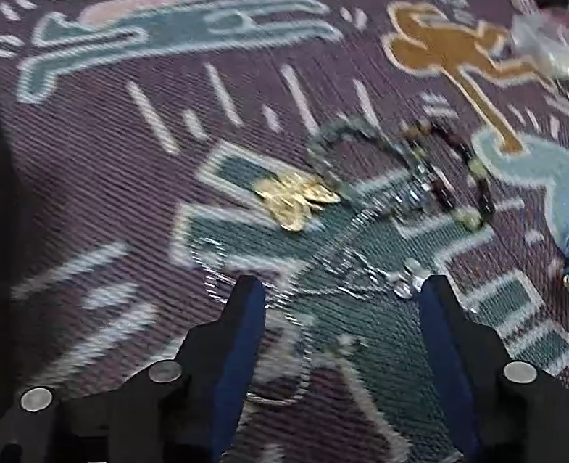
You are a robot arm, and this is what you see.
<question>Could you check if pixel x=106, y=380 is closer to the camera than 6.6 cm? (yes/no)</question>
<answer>no</answer>
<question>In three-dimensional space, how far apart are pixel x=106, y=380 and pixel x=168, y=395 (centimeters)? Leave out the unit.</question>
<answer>8.1</answer>
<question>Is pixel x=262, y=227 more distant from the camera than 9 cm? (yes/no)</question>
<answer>yes</answer>
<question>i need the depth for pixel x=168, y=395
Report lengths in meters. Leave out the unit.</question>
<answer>0.078</answer>
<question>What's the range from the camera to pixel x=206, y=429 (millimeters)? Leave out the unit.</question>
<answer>74</answer>
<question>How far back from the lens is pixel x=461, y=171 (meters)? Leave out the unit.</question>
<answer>0.241</answer>
